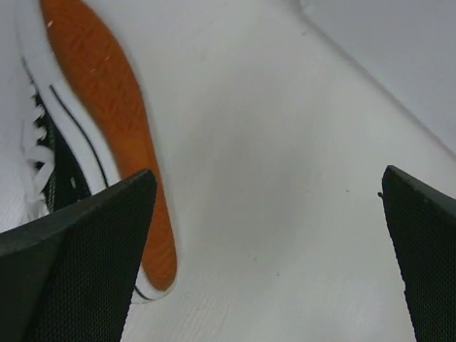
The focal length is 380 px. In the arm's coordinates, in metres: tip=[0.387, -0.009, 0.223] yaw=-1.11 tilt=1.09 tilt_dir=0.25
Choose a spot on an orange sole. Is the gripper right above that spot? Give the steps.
Orange sole: at (94, 65)
Spot straight below the gripper: (183, 186)
Error right in the picture ≈ -0.075 m
Error up in the picture ≈ 0.084 m
Picture right, in the arm's axes = (cos(yaw), sin(yaw)) = (cos(-1.11), sin(-1.11)) = (0.445, -0.896)
Picture up, in the arm's axes = (-sin(yaw), cos(yaw)) = (0.896, 0.445)
Move = error right × picture right + error up × picture up = -0.075 × (0.445, -0.896) + 0.084 × (0.896, 0.445) = (0.042, 0.105) m
Goal = tip + move = (0.387, -0.009) + (0.042, 0.105) = (0.429, 0.096) m
Distance to move = √(0.042² + 0.105²) = 0.113 m
Lined up (within 0.02 m)? 0.113 ≥ 0.02, so no
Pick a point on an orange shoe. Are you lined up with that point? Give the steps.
Orange shoe: at (87, 107)
Spot straight below the gripper: (183, 186)
Error right in the picture ≈ -0.077 m
Error up in the picture ≈ 0.052 m
Picture right, in the arm's axes = (cos(yaw), sin(yaw)) = (cos(-1.11), sin(-1.11)) = (0.445, -0.896)
Picture up, in the arm's axes = (-sin(yaw), cos(yaw)) = (0.896, 0.445)
Move = error right × picture right + error up × picture up = -0.077 × (0.445, -0.896) + 0.052 × (0.896, 0.445) = (0.012, 0.092) m
Goal = tip + move = (0.387, -0.009) + (0.012, 0.092) = (0.399, 0.083) m
Distance to move = √(0.012² + 0.092²) = 0.093 m
Lined up (within 0.02 m)? 0.093 ≥ 0.02, so no
